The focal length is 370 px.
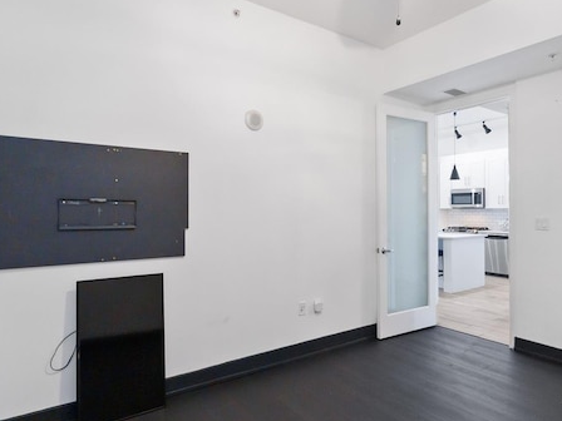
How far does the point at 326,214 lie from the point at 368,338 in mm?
1447

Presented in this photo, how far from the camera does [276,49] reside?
3.38 metres

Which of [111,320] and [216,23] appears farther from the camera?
[216,23]

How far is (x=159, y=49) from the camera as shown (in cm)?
281

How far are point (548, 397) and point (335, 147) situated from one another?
2.74 metres

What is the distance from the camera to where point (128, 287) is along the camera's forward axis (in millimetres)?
2584

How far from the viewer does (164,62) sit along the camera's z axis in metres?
2.83

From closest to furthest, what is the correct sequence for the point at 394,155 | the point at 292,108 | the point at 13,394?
the point at 13,394
the point at 292,108
the point at 394,155

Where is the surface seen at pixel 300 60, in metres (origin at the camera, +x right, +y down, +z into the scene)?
(0.19, -1.39, 3.52)

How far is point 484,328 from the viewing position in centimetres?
407

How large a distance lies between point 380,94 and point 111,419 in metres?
3.85

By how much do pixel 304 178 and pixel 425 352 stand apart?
2056 millimetres

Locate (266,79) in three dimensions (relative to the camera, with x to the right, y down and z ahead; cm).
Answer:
(-12, -114, 331)

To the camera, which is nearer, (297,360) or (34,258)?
(34,258)

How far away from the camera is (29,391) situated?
230 cm

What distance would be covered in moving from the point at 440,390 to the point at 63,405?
2619 millimetres

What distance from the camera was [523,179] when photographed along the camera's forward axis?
11.5 feet

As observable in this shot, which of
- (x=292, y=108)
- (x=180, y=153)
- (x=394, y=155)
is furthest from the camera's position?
(x=394, y=155)

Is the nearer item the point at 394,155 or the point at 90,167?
the point at 90,167

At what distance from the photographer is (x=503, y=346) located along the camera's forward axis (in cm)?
354

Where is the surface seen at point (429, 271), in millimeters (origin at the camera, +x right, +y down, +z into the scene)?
(1787, 733, 4287)

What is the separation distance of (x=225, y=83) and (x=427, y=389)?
9.48 ft

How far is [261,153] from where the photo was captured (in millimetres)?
3254
